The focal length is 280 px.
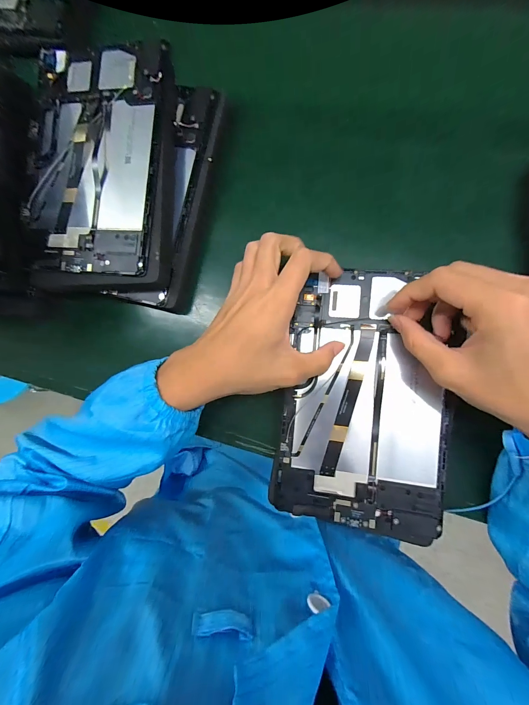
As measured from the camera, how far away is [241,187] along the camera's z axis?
321 mm

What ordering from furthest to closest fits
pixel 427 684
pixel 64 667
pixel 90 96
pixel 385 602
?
pixel 90 96 → pixel 385 602 → pixel 427 684 → pixel 64 667

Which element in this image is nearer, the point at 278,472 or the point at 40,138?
the point at 278,472

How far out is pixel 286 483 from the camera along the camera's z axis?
27.5cm

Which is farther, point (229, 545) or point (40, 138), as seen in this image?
point (40, 138)

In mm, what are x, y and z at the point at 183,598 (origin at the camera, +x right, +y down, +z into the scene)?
(-57, 174, 200)

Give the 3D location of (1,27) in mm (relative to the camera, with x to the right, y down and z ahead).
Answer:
(-338, -419, 365)

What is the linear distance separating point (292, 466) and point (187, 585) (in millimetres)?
123

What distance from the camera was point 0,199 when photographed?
0.944ft

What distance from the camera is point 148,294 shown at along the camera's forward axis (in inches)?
11.95

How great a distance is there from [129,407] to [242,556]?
16.8 cm

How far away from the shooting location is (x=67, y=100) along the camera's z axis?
0.993 feet

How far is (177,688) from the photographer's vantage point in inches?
6.06

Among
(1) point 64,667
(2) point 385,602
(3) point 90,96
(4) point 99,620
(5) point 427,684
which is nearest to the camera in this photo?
(1) point 64,667

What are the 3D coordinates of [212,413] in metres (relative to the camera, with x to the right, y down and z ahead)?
(-0.058, 0.068, 0.317)

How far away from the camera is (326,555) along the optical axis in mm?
267

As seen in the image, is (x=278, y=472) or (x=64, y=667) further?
(x=278, y=472)

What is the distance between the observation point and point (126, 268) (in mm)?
282

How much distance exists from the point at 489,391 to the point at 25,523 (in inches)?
13.97

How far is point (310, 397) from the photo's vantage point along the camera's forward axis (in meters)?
0.278

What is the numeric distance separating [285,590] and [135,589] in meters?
0.116

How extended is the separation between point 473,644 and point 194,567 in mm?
226

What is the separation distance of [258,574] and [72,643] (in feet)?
0.447
